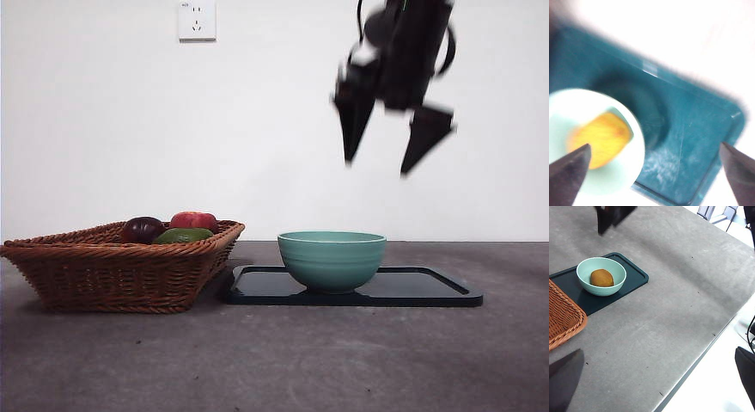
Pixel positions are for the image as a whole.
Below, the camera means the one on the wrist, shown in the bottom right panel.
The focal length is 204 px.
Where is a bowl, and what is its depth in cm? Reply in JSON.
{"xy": [610, 291], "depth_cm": 50.4}
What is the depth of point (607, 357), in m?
0.428
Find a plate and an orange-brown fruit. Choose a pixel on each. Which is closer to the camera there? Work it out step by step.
Plate: pixel (634, 277), depth ≈ 62.1 cm
Orange-brown fruit: pixel (602, 278), depth ≈ 51.6 cm
Compare the depths: 51.6 < 62.1
Closer to the camera: orange-brown fruit
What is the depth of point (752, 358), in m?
0.104
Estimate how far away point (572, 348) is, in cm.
42.3
